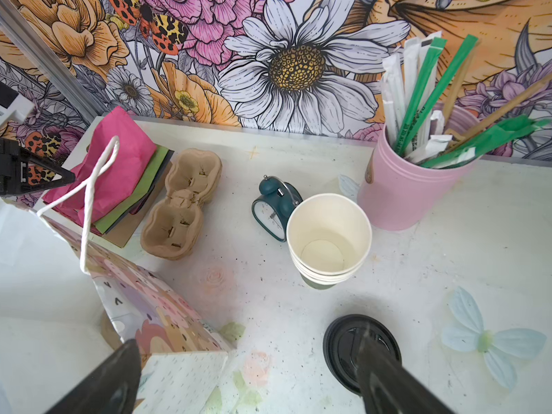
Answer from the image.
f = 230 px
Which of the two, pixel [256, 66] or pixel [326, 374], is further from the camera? pixel [256, 66]
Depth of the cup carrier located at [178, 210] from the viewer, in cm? 42
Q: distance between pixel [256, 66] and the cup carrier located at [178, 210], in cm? 29
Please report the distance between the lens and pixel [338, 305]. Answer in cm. 37
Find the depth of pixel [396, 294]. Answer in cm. 37
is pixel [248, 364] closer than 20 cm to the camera No.
